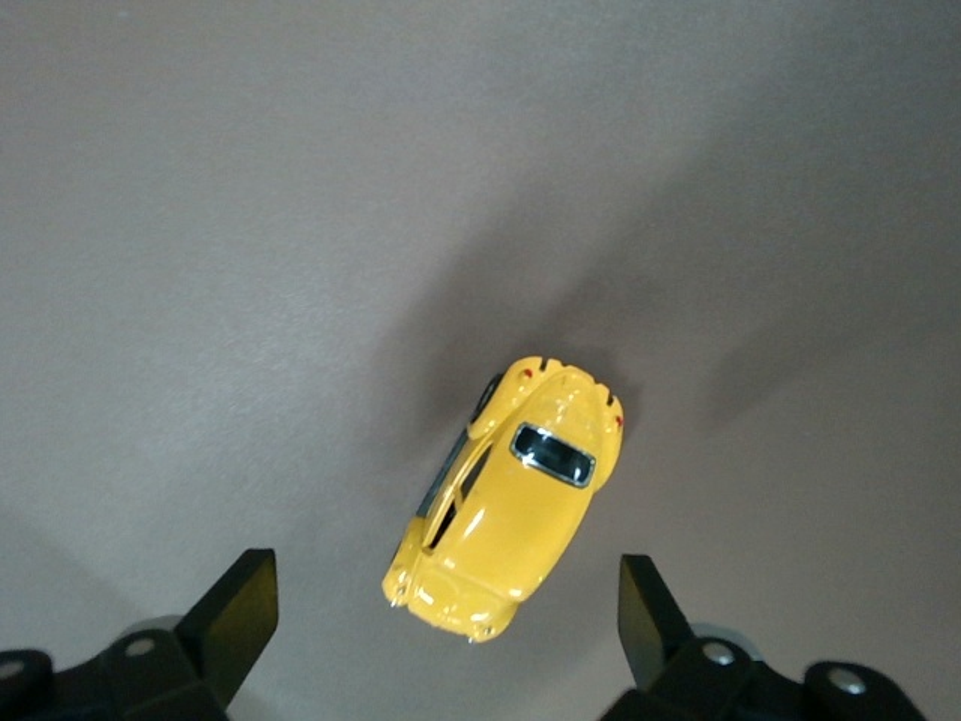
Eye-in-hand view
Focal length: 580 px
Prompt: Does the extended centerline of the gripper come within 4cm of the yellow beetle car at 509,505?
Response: yes

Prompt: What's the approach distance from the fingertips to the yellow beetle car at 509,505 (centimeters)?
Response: 1.3cm

